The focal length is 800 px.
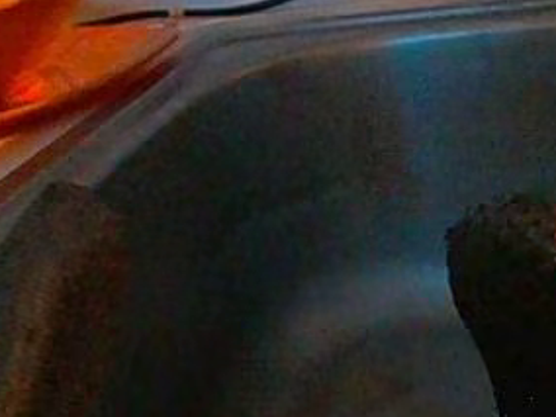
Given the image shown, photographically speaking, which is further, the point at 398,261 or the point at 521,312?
the point at 398,261

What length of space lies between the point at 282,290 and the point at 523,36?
0.191 metres

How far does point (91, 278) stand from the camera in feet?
0.273

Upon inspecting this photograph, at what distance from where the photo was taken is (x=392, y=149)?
0.450 metres

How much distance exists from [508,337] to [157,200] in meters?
0.263

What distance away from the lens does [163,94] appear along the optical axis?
1.284 ft

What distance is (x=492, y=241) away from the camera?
0.307 ft

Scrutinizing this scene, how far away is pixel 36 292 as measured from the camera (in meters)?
0.074

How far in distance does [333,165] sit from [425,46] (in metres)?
0.084

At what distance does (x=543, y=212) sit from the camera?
0.298ft

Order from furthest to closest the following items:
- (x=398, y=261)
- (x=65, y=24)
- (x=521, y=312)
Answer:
(x=398, y=261) > (x=65, y=24) > (x=521, y=312)

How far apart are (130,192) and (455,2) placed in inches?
10.07

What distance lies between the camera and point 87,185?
0.298 m

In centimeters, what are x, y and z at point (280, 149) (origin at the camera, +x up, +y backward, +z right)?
(3.3, -42.8, 0.1)

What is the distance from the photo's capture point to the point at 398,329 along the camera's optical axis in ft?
1.474

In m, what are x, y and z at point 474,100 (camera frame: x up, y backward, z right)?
(0.061, -0.436, 0.110)

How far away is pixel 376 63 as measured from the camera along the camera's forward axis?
439 mm

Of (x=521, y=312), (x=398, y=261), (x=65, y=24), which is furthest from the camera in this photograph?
(x=398, y=261)

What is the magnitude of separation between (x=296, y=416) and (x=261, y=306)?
0.195 feet

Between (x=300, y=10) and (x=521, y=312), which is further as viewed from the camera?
(x=300, y=10)

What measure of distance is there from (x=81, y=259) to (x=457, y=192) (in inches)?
15.42

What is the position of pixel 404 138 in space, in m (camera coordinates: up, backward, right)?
(0.041, -0.448, 0.072)
